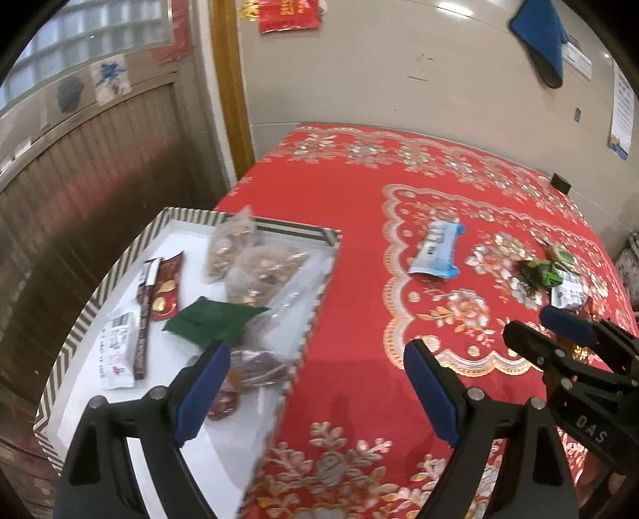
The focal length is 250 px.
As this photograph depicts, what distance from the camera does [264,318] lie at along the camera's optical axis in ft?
0.614

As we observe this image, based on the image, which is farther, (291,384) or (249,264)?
(249,264)

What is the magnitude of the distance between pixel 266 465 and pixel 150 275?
0.217 meters

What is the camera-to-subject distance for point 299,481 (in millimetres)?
122

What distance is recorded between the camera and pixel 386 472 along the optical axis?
12.3 centimetres

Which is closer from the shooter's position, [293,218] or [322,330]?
[322,330]

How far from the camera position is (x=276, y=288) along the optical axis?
0.190 metres

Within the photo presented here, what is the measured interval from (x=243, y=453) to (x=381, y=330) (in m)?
0.145

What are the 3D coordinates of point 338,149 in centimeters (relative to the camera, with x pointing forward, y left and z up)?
(43.2, -4.4, 24.4)

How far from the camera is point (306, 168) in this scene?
377 millimetres

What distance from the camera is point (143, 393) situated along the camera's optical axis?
15.4 cm

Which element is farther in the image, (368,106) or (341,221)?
(368,106)

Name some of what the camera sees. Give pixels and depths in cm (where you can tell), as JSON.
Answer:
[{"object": "green packet", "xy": [212, 323], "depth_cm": 16.3}, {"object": "striped tray", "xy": [271, 416]}, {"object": "red packet", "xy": [166, 290], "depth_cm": 20.9}, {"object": "white packet", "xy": [116, 351], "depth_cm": 15.2}]

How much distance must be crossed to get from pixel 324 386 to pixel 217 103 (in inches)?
25.80

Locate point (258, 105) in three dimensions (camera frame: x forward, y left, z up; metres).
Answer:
(0.565, 0.162, 0.485)

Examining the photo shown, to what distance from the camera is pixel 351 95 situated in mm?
508

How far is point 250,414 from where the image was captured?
15.2 cm

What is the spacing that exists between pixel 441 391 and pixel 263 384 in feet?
0.432
